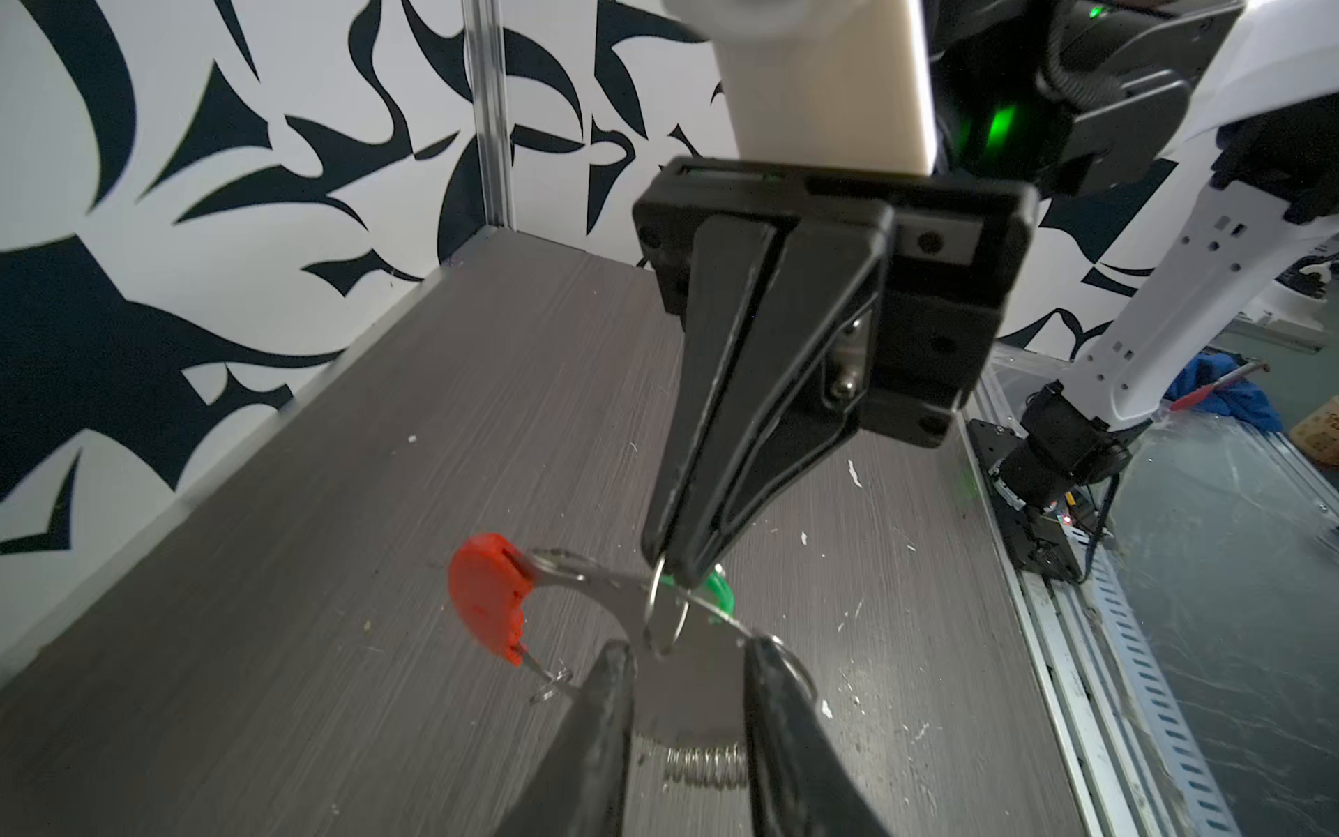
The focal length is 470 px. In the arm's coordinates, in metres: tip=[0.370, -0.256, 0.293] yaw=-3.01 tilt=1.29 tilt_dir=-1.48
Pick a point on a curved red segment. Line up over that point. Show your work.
Curved red segment: at (490, 585)
Going straight down, the gripper lands: below the image
Error right in the image ≈ -0.047 m
Error up in the image ≈ 0.023 m
Image right, in the arm's axes = (cos(yaw), sin(yaw)) = (cos(-3.01), sin(-3.01)) = (-0.991, -0.131)
Image up, in the arm's axes = (-sin(yaw), cos(yaw)) = (0.131, -0.991)
Move = error right × image right + error up × image up = -0.047 × (-0.991, -0.131) + 0.023 × (0.131, -0.991) = (0.050, -0.017) m
New position = tip + move = (0.370, -0.256) + (0.050, -0.017) = (0.420, -0.273) m
Distance to move = √(0.050² + (-0.017)²) = 0.053 m
Already lined up (within 0.02 m)? 0.053 ≥ 0.02, so no
